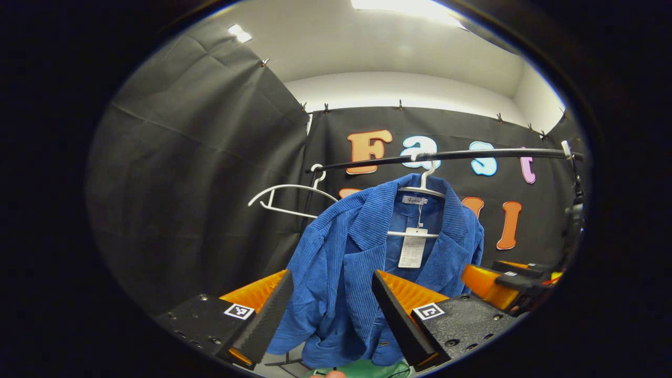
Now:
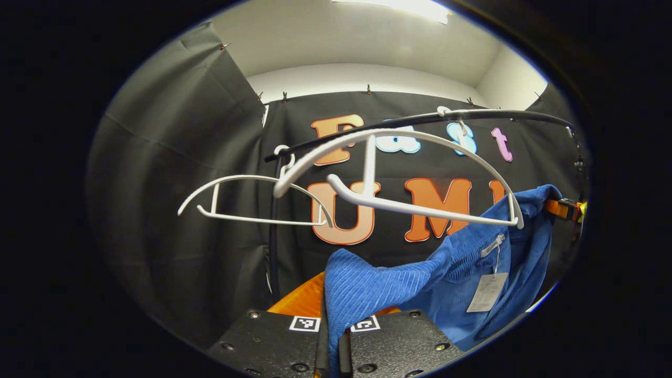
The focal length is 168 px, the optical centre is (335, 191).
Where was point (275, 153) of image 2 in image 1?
[311, 169]
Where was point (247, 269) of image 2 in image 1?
[279, 249]
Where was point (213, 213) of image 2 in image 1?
[269, 206]
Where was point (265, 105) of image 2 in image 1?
[309, 114]
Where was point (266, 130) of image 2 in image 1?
[310, 138]
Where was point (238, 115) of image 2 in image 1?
[285, 125]
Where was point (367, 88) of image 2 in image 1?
[399, 103]
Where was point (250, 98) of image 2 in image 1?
[295, 109]
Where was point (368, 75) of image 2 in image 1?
[402, 85]
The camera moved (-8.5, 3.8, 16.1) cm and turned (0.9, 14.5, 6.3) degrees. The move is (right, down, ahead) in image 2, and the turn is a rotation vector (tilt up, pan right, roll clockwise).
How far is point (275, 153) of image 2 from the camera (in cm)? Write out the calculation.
Same point in image 1: (311, 169)
Lens distortion: too large to triangulate
Depth ~ 33.9 cm
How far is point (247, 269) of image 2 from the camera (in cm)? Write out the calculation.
Same point in image 1: (279, 249)
Lens distortion: too large to triangulate
Depth ~ 59.0 cm
